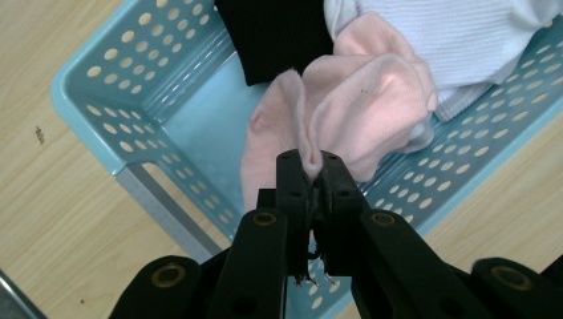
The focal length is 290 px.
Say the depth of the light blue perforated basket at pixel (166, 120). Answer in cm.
24.4 cm.
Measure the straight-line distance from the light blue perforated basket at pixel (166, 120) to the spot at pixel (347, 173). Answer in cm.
19.4 cm.
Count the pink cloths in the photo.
There is one pink cloth.
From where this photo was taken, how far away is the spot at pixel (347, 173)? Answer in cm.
9.5 cm.
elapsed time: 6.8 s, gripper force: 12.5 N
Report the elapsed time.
The elapsed time is 6.8 s.
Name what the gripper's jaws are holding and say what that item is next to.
The gripper's jaws are holding a pink cloth, which is next to a black cloth.
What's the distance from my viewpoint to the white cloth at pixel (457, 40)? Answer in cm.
20.3 cm.
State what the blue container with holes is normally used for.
Holding and carrying items
